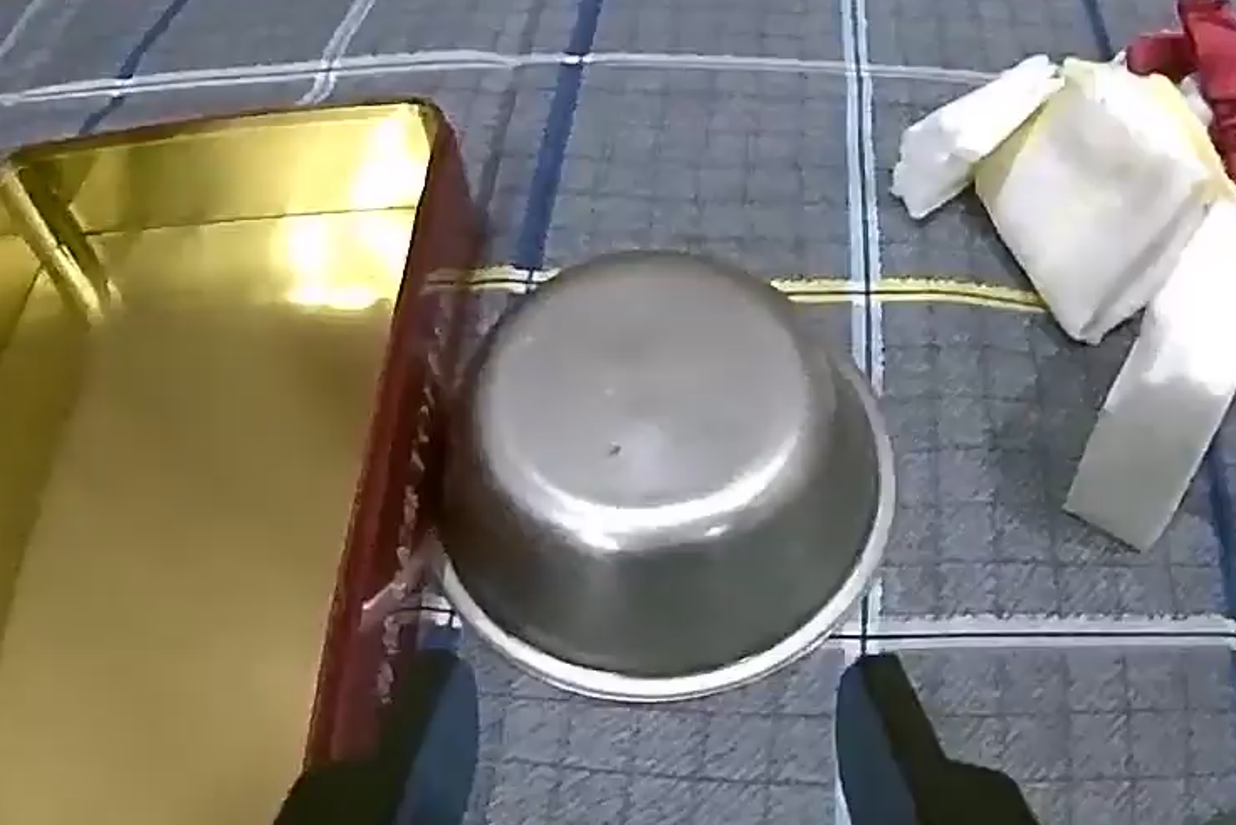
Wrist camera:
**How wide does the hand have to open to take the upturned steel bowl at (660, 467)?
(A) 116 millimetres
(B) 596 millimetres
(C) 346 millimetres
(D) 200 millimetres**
(A)

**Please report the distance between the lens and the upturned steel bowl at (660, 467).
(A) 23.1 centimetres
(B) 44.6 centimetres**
(A)

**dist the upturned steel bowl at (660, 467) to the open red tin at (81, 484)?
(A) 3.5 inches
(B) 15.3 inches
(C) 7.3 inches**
(C)

